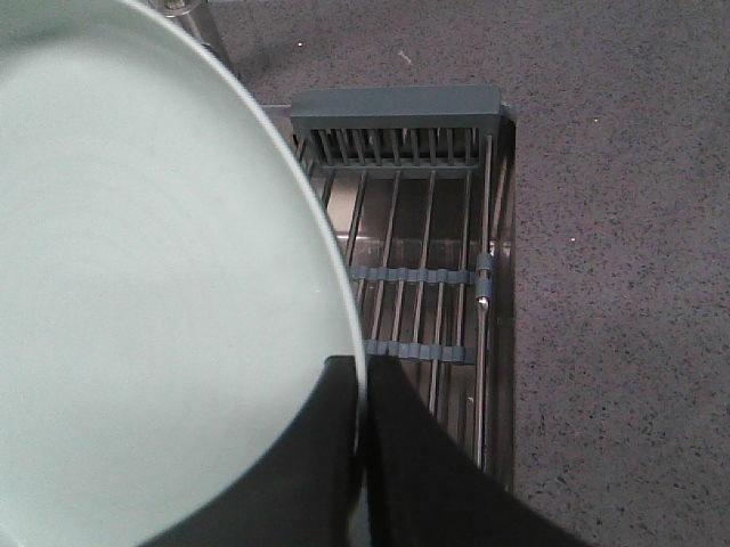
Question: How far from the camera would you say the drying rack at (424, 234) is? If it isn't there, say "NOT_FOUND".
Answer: 50.8 centimeters

